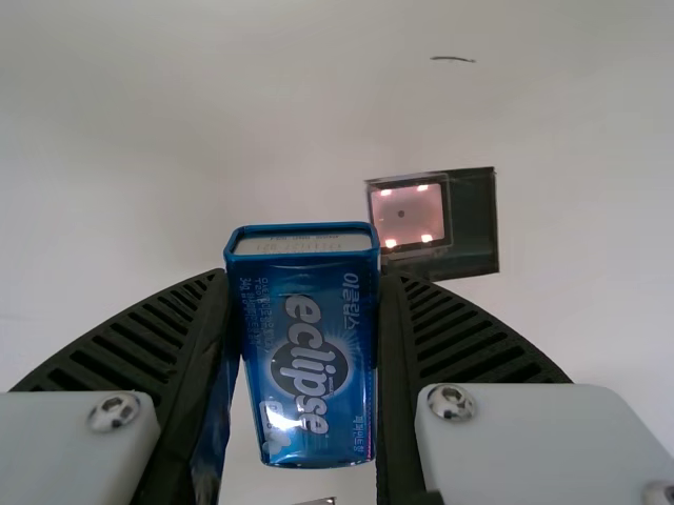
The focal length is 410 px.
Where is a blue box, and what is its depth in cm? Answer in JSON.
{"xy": [302, 279], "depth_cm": 10.7}
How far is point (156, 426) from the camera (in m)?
0.07
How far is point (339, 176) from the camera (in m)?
0.21
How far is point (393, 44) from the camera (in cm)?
19.7
